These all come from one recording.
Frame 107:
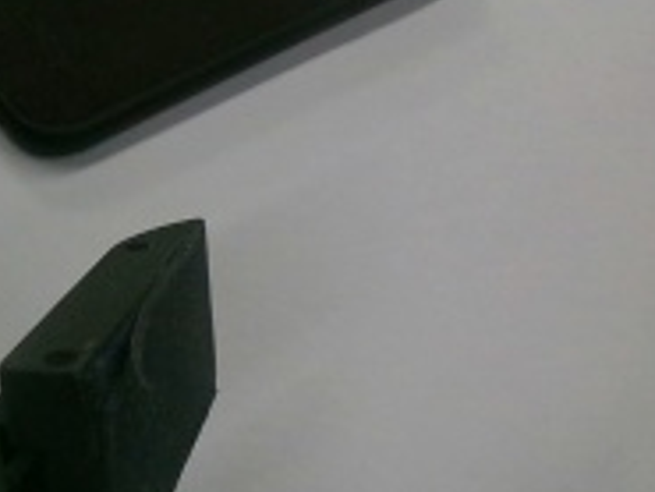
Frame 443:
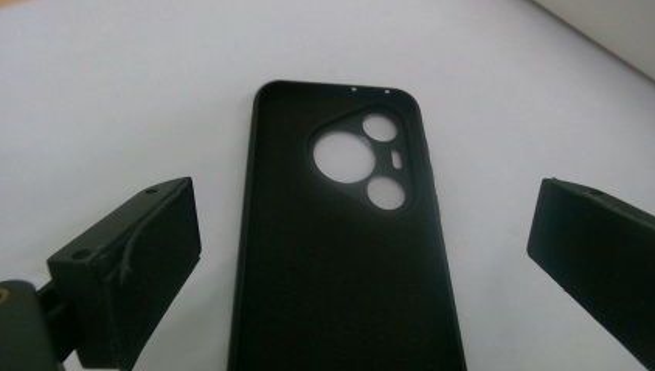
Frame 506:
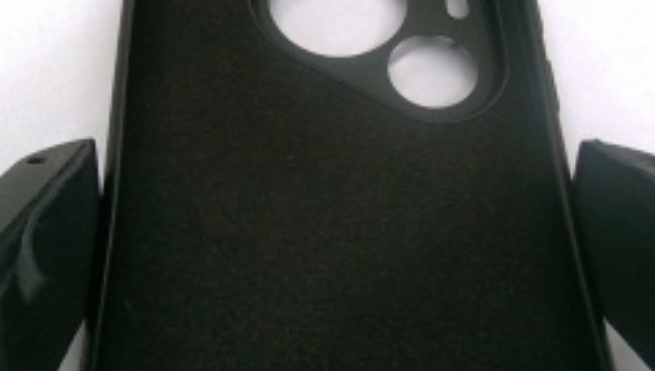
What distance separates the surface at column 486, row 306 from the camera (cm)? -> 8.4 centimeters
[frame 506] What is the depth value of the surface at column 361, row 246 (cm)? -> 8.7 centimeters
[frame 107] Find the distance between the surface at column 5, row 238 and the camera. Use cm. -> 17.1 centimeters
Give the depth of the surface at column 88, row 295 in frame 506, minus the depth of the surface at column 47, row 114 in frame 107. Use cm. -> -10.6 centimeters
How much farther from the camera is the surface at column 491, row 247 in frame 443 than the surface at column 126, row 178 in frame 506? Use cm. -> 5.8 centimeters
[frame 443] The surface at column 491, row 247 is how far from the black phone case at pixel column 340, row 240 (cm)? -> 6.7 centimeters
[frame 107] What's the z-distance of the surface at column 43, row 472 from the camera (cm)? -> 7.0 centimeters
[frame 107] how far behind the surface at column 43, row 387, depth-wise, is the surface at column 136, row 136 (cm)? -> 12.5 centimeters
